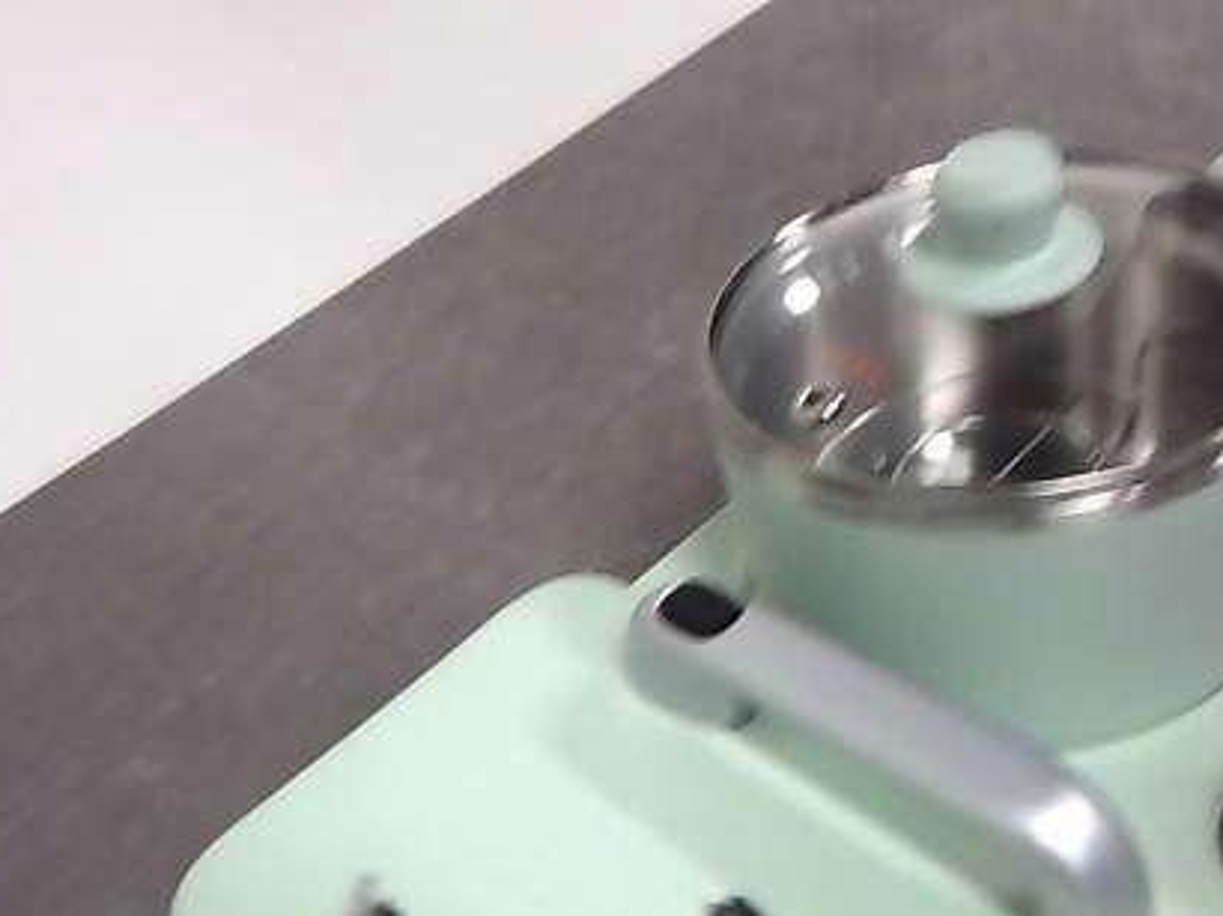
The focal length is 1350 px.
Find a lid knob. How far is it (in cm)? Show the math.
Pixel: (1000, 246)
Opposite edges: (904, 273), (1064, 193)
Apparent span = sqrt((1064 - 904)**2 + (273 - 193)**2) = 179 px
Actual span ~ 4.3 cm
Distance = focal length * actual span / apparent span = 1350 * 4.3 / 179 = 32.4 cm
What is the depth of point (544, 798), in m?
0.357
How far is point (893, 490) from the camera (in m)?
0.321
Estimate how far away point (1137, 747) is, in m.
0.358
